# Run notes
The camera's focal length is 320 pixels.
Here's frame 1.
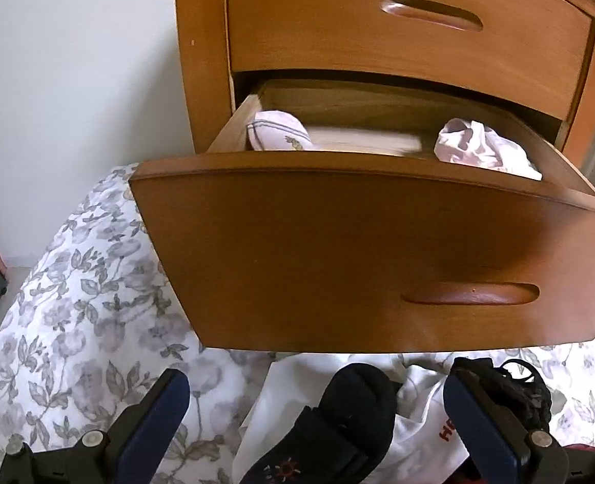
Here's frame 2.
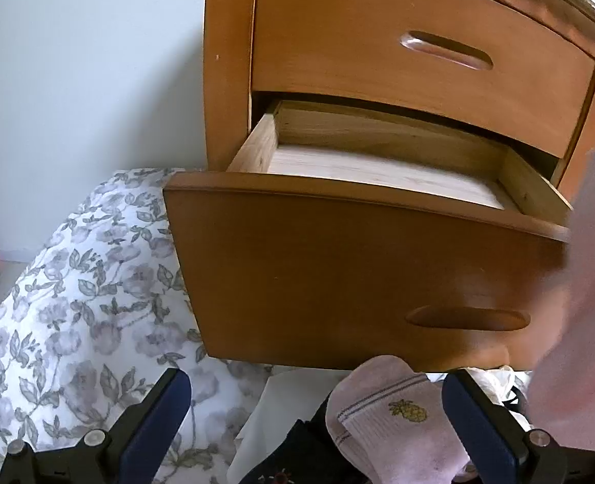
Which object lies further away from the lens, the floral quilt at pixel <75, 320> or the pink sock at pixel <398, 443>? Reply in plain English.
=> Farther: the floral quilt
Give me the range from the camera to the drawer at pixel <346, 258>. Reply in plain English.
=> The depth is 16 centimetres.
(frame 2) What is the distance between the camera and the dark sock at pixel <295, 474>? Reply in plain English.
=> Around 19 centimetres.
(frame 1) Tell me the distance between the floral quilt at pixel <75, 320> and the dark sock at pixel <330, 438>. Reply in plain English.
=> Around 41 centimetres, point to point.
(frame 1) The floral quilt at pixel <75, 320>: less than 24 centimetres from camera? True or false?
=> False.
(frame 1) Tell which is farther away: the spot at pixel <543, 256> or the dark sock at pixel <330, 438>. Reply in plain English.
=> It's the dark sock at pixel <330, 438>.
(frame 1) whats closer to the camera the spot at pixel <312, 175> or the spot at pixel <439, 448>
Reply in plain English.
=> Closer: the spot at pixel <312, 175>
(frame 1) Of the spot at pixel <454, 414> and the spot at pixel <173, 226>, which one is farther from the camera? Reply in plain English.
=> the spot at pixel <173, 226>
